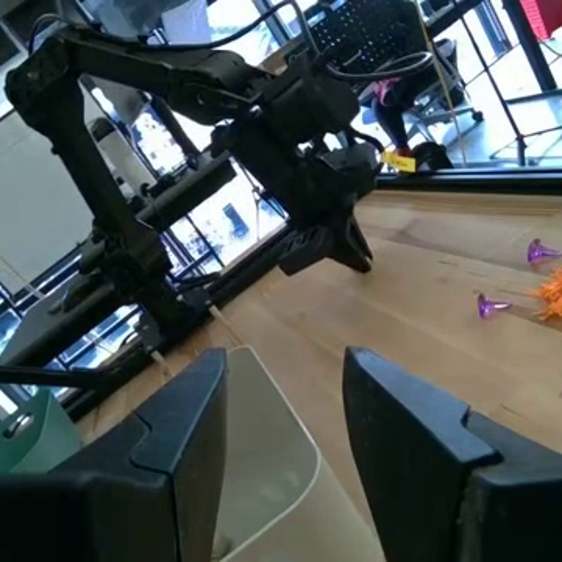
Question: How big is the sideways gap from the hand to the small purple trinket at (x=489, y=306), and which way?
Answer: right: 17.8 cm

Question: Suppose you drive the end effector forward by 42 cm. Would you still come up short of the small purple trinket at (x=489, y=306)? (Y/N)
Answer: N

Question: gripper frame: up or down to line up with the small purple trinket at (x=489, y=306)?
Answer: down

